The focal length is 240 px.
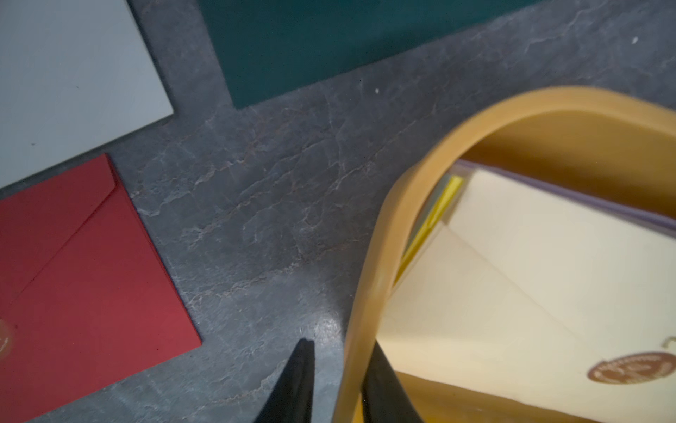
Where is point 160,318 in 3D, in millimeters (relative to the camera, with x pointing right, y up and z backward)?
(-99, -56, -134)

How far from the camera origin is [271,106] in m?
0.12

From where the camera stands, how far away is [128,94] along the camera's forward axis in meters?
0.12

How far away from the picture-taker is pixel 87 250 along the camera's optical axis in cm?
12.7

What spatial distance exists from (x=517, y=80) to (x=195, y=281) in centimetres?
20.1

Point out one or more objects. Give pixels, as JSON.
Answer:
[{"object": "beige envelope", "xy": [513, 274]}]

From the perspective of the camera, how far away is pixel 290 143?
0.12 m

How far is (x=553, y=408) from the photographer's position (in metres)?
0.13

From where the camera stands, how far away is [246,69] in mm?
118

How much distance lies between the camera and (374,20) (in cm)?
11.7

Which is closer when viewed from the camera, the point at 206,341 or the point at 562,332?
the point at 562,332

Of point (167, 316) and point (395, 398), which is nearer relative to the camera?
point (395, 398)

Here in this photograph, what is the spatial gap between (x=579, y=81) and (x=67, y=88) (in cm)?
26.1

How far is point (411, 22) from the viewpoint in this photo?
11.8cm

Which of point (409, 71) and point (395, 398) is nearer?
point (395, 398)

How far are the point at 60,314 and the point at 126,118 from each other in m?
0.11

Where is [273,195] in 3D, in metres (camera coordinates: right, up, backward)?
(-0.034, 0.009, -0.128)

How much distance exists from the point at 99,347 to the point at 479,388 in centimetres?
21.7
